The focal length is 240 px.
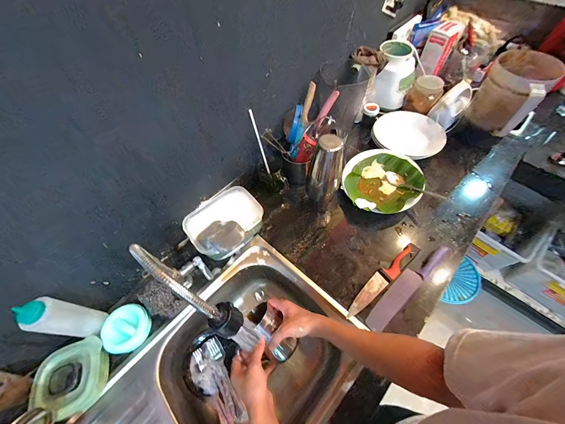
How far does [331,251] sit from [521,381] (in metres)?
0.44

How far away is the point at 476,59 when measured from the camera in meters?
0.87

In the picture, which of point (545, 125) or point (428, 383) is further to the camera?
point (545, 125)

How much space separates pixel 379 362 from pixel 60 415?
62.8 cm

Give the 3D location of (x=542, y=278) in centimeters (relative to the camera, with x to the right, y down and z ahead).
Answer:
(115.9, 29.7, 106.1)

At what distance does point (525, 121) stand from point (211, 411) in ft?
4.43

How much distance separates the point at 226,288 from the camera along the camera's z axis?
70.1 cm

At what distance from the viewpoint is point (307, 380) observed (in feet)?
1.98

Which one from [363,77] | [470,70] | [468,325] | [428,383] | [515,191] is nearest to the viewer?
[428,383]

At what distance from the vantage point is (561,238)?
1.14 m

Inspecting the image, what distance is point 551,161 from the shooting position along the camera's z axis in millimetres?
784

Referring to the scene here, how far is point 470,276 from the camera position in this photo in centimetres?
117.6

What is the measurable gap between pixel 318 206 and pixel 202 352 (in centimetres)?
51.2

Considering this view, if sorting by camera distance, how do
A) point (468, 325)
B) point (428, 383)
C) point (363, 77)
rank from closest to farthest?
point (428, 383), point (363, 77), point (468, 325)

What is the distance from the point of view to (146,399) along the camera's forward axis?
1.634ft

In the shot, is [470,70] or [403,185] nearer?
[403,185]

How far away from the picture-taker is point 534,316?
117.8cm

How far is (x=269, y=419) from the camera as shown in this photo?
402 millimetres

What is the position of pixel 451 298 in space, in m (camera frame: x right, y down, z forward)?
(0.828, 0.421, 1.164)

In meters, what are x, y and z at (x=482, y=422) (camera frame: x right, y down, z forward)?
(0.213, 0.223, 0.253)

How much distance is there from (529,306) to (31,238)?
1899 millimetres

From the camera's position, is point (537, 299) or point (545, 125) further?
point (537, 299)

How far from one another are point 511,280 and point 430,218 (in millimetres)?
922
